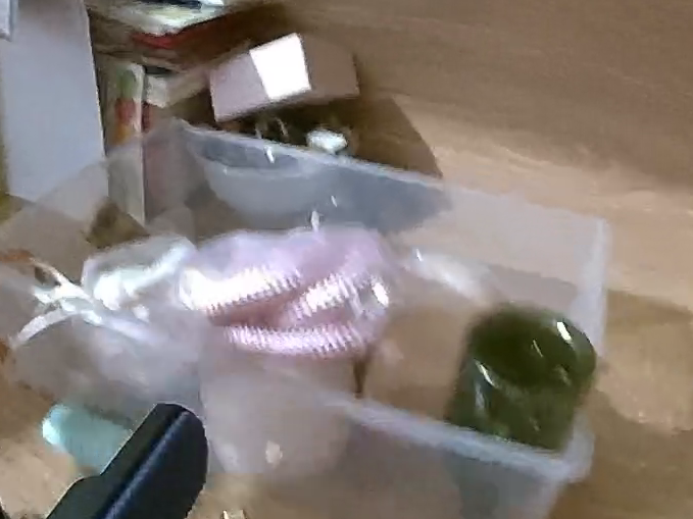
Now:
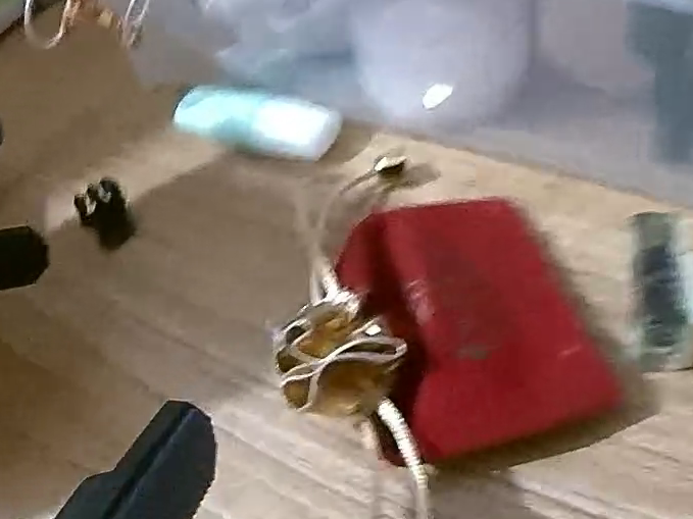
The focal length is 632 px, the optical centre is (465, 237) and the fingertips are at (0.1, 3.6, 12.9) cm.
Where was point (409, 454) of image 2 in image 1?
out of view
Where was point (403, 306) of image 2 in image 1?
out of view
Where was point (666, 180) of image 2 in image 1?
out of view
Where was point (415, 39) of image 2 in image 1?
[260, 414]
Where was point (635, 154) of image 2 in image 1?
out of view
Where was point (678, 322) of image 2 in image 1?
out of view
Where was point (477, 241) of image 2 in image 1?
out of view
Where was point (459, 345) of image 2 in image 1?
out of view
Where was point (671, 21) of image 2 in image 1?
[469, 458]
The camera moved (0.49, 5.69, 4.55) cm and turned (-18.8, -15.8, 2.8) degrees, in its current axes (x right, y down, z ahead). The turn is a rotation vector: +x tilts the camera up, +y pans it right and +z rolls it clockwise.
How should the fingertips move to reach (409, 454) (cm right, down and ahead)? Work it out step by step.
In image 1: out of view, so can't triangulate
Depth ≈ 13.1 cm
Right of the camera ≈ -1.2 cm
Down from the camera ≈ 4.7 cm
Offset = (right, down, depth) − fingertips = (-1.2, 4.7, 13.1) − (0.1, 3.6, 12.9) = (-1.3, 1.1, 0.2) cm
If I closed now, would that point be between the fingertips? maybe
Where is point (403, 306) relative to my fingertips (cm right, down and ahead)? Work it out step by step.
In image 1: out of view, so can't triangulate
Depth ≈ 15.4 cm
Right of the camera = (x − centre x) × depth / focal length = (403 − 465) × 15.4 / 632 = -1.5 cm
Down from the camera = (y − centre y) × depth / focal length = (306 − 237) × 15.4 / 632 = 1.7 cm
Offset = (right, down, depth) − fingertips = (-1.5, 1.7, 15.4) − (0.1, 3.6, 12.9) = (-1.6, -1.9, 2.5) cm
If I closed now, would that point be between the fingertips? no
